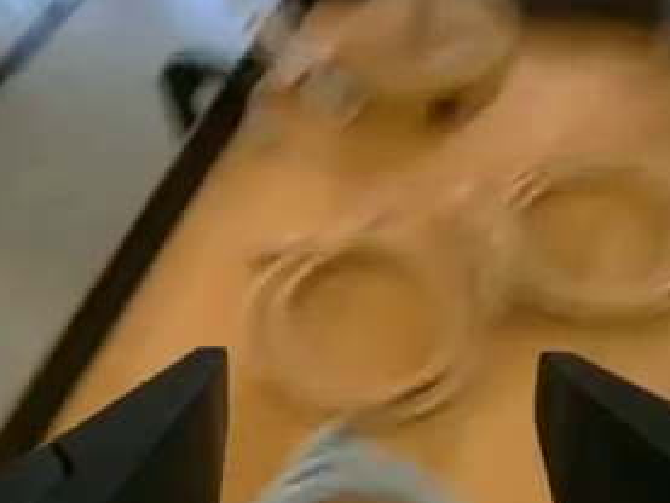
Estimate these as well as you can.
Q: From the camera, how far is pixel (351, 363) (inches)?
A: 19.4
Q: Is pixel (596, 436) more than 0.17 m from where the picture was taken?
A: No
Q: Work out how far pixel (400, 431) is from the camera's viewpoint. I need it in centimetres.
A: 46.3
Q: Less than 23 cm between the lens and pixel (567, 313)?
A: No
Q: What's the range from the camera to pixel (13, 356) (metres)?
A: 1.535
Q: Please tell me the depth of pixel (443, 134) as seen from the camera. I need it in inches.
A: 24.0
